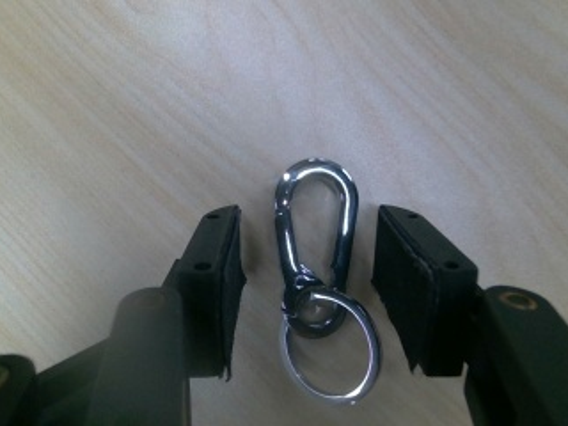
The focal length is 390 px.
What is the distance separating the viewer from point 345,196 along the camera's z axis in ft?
0.361

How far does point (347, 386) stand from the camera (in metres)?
0.115

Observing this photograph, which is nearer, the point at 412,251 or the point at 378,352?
the point at 412,251

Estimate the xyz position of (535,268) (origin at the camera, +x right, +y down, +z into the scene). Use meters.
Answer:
(0.072, 0.016, 0.112)

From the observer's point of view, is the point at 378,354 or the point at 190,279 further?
the point at 378,354

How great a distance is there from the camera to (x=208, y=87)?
4.38 inches

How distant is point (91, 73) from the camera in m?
0.112

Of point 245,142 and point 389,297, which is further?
point 245,142

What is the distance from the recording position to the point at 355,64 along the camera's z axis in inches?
4.34

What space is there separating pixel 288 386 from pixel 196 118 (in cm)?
8.4

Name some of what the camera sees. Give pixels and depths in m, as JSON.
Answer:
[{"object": "key clip", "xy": [316, 233], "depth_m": 0.113}]

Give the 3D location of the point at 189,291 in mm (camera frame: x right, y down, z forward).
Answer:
(-17, 14, 69)

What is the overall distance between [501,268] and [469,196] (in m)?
0.023

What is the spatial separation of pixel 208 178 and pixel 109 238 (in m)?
0.035

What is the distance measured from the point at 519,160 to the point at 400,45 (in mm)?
47

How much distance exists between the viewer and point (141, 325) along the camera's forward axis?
6.2cm

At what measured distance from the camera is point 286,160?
0.367 feet

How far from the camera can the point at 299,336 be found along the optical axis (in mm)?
114
